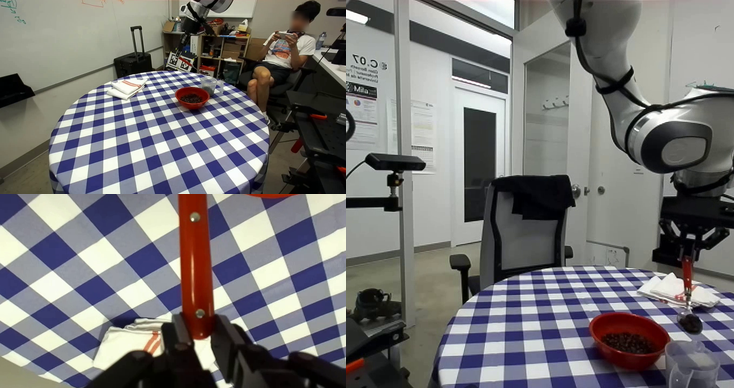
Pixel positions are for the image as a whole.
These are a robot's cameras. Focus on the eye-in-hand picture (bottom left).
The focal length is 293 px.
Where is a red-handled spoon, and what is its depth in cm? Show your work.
Position in the image: (195, 250)
Opposite edges: (179, 250), (209, 248)
Size in the image = √((209 - 179)² + (250 - 248)²) = 30 px
Real size ≈ 1.6 cm
Depth = focal length · real size / size in the image = 293 · 1.6 / 30 = 15.6 cm
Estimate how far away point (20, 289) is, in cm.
39.9
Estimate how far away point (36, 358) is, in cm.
50.9
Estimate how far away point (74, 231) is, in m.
0.344
